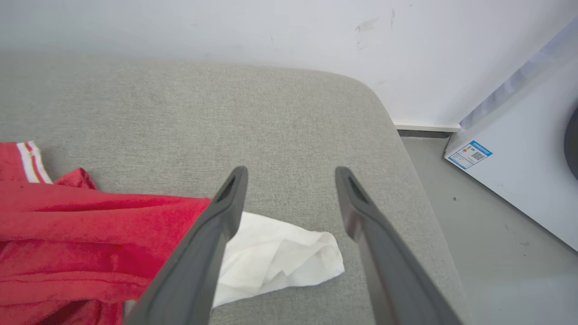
Which one is more distant from the lens: the white boxy appliance at x=519, y=180 or the spot at x=257, y=54? The white boxy appliance at x=519, y=180.
How far is the white boxy appliance at x=519, y=180 to the spot at x=340, y=313? Approximately 85.8 cm.
Depth of the spot at x=340, y=313 from the viewer? Approximately 19.4 cm.
How far does the spot at x=53, y=154 lie from the point of view of this shot? Approximately 21.4 cm.
